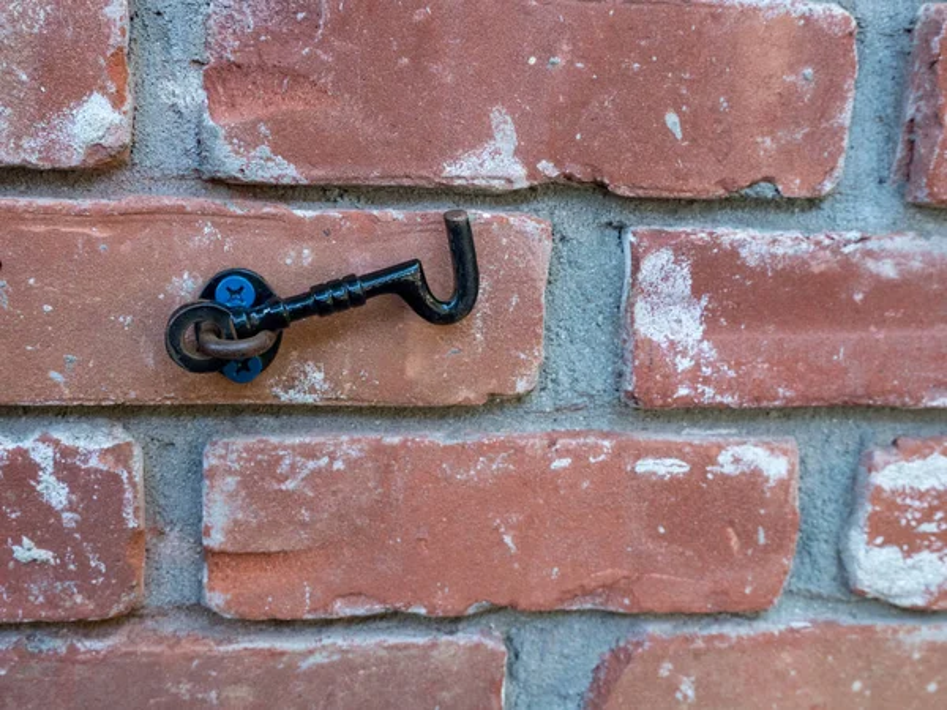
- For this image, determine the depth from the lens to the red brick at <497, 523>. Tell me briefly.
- The depth is 40.8 centimetres.
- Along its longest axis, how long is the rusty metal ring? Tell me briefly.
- 2.4 centimetres end to end.
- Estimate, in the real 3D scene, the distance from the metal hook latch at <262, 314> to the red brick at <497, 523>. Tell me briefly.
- I'd say 11.2 centimetres.
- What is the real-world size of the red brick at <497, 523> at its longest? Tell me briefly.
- Maybe 21.0 centimetres.
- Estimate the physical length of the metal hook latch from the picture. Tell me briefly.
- It comes to about 10.4 centimetres.
